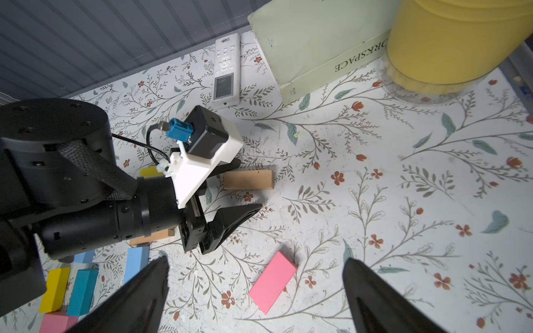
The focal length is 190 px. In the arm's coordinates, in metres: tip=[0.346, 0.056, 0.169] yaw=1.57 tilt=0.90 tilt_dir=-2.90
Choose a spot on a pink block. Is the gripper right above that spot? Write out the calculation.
Pink block: pixel (273, 281)
Spot straight below the gripper: (296, 256)
Error right in the image ~ -0.027 m
Error up in the image ~ -0.025 m
Image right, in the arm's axes = (cos(yaw), sin(yaw)) = (cos(1.57), sin(1.57)) = (0.001, 1.000)
Image up, in the arm's axes = (-sin(yaw), cos(yaw)) = (-1.000, 0.001)
Move = error right * image right + error up * image up = -0.027 * (0.001, 1.000) + (-0.025) * (-1.000, 0.001) = (0.025, -0.027) m
Target = tip + move = (0.346, 0.056) + (0.025, -0.027) = (0.371, 0.029) m
Length of the move = sqrt(0.025**2 + (-0.027)**2) = 0.037 m
Lined up (within 0.02 m)? 0.037 >= 0.02, so no
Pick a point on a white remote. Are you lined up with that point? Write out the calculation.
White remote: pixel (226, 72)
Spot straight below the gripper: (296, 256)
Error right in the image ~ -0.107 m
Error up in the image ~ 0.295 m
Image right, in the arm's axes = (cos(yaw), sin(yaw)) = (cos(1.57), sin(1.57)) = (0.001, 1.000)
Image up, in the arm's axes = (-sin(yaw), cos(yaw)) = (-1.000, 0.001)
Move = error right * image right + error up * image up = -0.107 * (0.001, 1.000) + 0.295 * (-1.000, 0.001) = (-0.295, -0.107) m
Target = tip + move = (0.346, 0.056) + (-0.295, -0.107) = (0.051, -0.051) m
Length of the move = sqrt((-0.295)**2 + (-0.107)**2) = 0.314 m
Lined up (within 0.02 m)? 0.314 >= 0.02, so no
